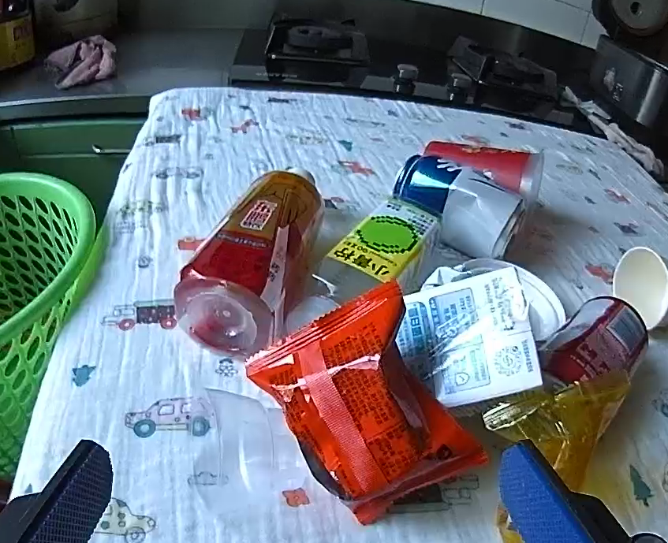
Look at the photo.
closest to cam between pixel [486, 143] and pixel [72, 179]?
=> pixel [486, 143]
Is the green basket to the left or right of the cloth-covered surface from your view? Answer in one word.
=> Left
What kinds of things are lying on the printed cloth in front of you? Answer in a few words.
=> bottles, cans, cups, wrappers, a carton
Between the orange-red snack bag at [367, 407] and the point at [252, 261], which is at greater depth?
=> the point at [252, 261]
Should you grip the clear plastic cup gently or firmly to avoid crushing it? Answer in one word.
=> Gently
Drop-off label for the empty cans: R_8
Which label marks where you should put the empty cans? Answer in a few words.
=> R_8
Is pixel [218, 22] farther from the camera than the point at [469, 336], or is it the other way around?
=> pixel [218, 22]
